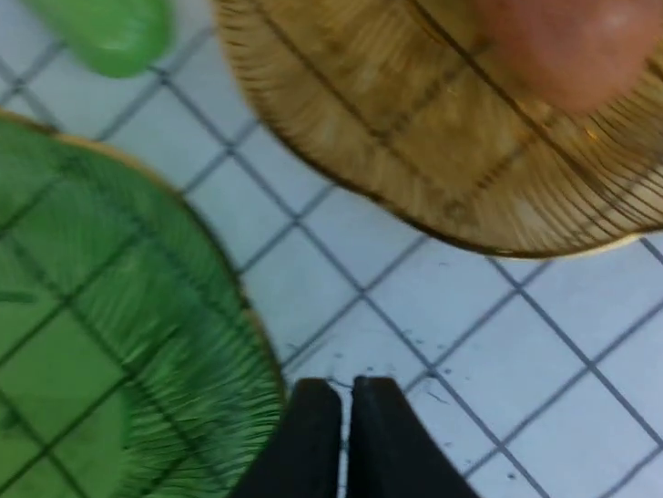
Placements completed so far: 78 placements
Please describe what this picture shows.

The picture shows a green translucent dish and an amber translucent dish holding a reddish object, both on a pale surface with dark crossing lines, with a bright green object at the top and dark gripper fingers at the bottom edge.

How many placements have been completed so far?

78 placements

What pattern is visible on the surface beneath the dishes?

A grid of dark crossing lines

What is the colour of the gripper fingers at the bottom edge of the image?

Black

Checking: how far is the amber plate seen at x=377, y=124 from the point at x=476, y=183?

About 1.8 inches

